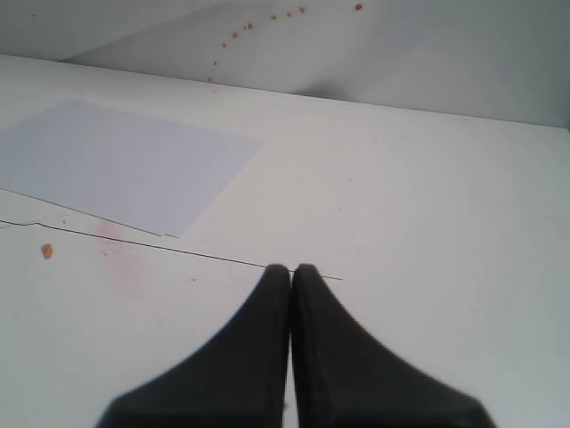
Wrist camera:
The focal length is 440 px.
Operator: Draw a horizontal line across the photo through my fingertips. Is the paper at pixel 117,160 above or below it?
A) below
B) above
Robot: B) above
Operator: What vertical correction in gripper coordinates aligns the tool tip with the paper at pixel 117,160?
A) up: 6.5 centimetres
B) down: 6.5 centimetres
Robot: B) down: 6.5 centimetres
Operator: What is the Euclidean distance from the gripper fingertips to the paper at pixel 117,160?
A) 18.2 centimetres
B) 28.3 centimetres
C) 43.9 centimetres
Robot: C) 43.9 centimetres
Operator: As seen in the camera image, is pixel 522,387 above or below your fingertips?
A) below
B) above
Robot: A) below
